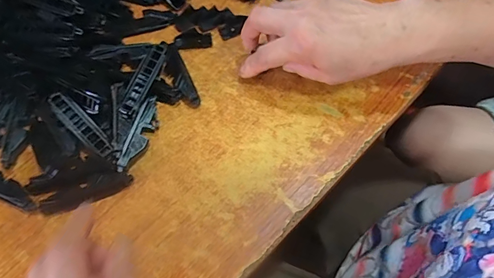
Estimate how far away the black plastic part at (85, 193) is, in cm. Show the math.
Endpoints: (38, 210), (131, 174)
Actual size ≈ 9.0 cm
Size in pixels = √((131 − 38)² + (210 − 174)²) = 100 px
Focal length ≈ 360 px
Distance = focal length × actual size / size in pixels = 360 × 9.0 / 100 = 32.4 cm
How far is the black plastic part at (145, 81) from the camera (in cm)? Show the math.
Endpoints: (163, 45), (121, 116)
Actual size ≈ 8.1 cm
Size in pixels = √((163 − 121)² + (116 − 45)²) = 82 px
Distance = focal length × actual size / size in pixels = 360 × 8.1 / 82 = 35.6 cm
